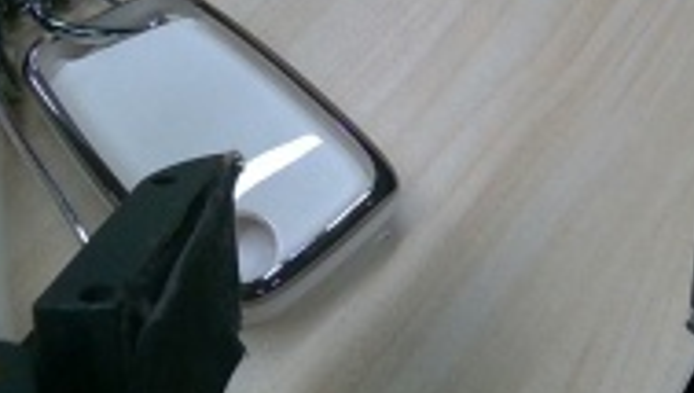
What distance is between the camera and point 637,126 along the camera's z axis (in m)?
0.16

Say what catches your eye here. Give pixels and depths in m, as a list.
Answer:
- key fob (203, 130): 0.147 m

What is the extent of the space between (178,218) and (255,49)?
0.08 m

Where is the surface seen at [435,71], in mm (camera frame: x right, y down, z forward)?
(19, -26, 166)

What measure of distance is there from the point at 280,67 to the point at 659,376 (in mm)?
90

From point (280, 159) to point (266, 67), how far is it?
0.02 meters

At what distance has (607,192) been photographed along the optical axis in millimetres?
154

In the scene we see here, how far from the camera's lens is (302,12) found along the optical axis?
173mm

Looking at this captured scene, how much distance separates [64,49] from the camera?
15.4 cm

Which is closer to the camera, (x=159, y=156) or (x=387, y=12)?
(x=159, y=156)

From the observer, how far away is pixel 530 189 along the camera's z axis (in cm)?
15.5

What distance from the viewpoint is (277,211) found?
0.458 ft

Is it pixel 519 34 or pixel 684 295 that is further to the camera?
pixel 519 34

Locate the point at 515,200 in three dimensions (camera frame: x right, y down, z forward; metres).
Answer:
(0.033, 0.001, 0.154)

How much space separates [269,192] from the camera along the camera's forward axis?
0.14 metres

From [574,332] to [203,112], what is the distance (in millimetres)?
79

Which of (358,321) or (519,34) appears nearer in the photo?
(358,321)

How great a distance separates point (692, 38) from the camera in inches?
6.65
